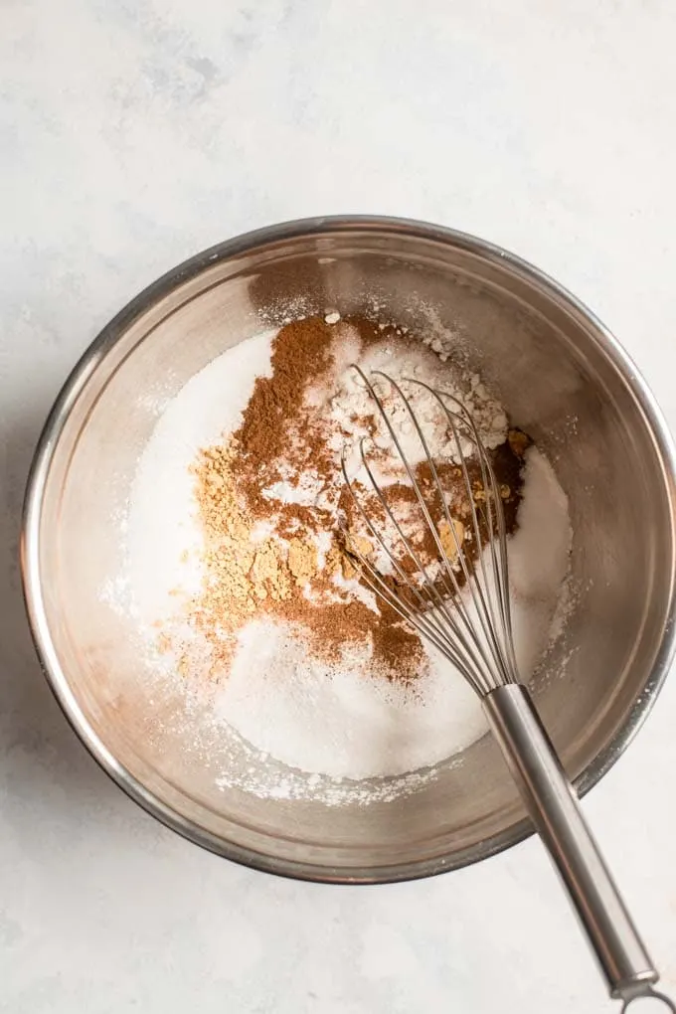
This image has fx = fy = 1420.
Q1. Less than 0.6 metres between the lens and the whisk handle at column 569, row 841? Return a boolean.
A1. true

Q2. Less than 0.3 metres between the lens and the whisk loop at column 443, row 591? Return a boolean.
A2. false

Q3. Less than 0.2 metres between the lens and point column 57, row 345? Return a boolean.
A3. false

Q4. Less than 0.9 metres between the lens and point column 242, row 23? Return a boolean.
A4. true

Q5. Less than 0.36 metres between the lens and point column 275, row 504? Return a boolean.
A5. false

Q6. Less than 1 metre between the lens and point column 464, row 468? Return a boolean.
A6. true

